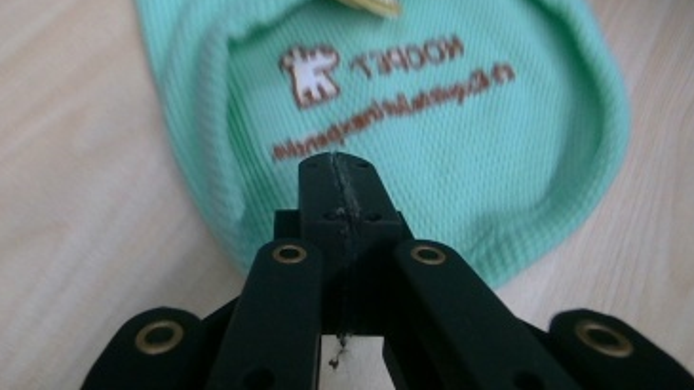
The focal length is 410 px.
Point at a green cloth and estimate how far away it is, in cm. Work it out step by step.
Pixel: (466, 92)
Endpoints: (164, 109), (626, 109)
Span in pixels = 626 - 164 = 462 px
True span ~ 16.3 cm
Distance from the camera = focal length * true span / span in pixels = 410 * 16.3 / 462 = 14.5 cm
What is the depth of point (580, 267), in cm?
13.1
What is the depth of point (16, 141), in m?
0.128
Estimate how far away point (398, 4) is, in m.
0.154
